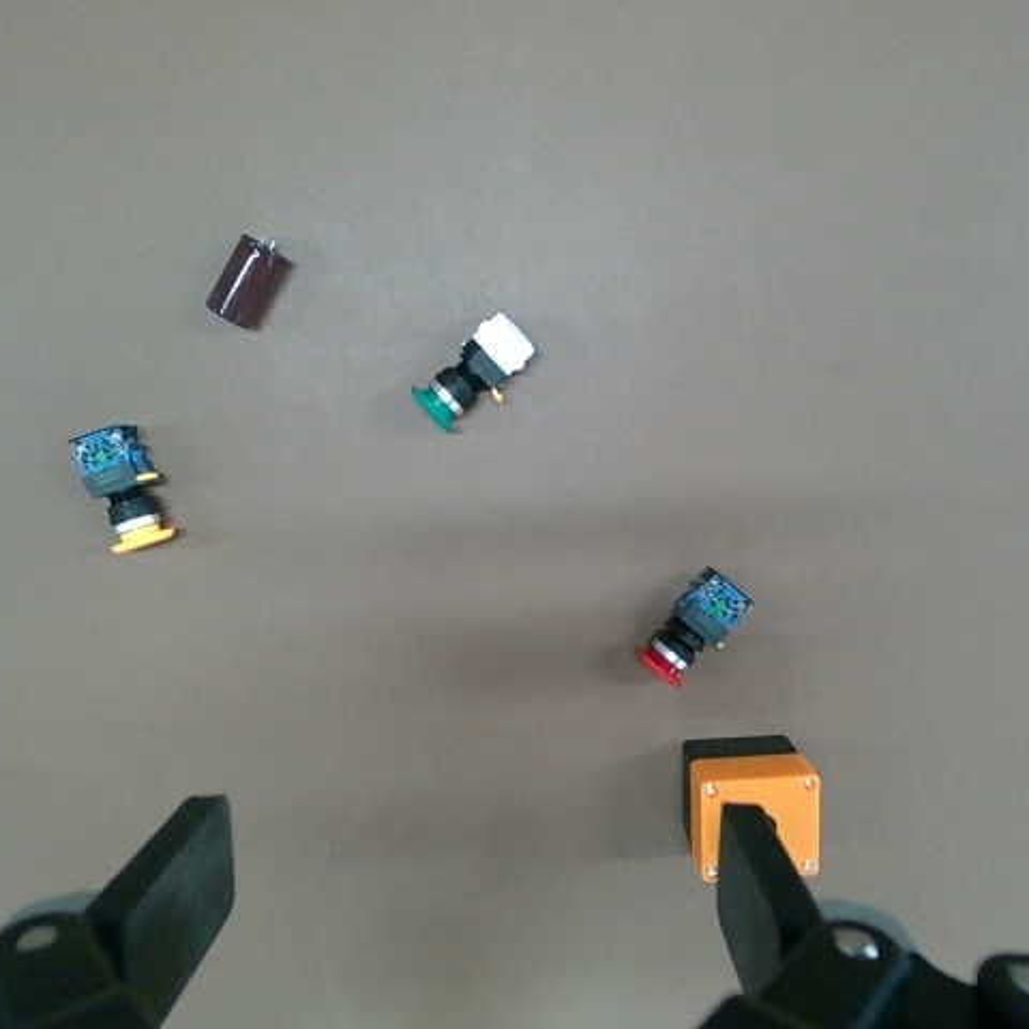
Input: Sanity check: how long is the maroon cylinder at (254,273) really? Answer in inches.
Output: 2.2 inches
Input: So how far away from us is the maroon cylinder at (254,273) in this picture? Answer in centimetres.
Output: 50.6 centimetres
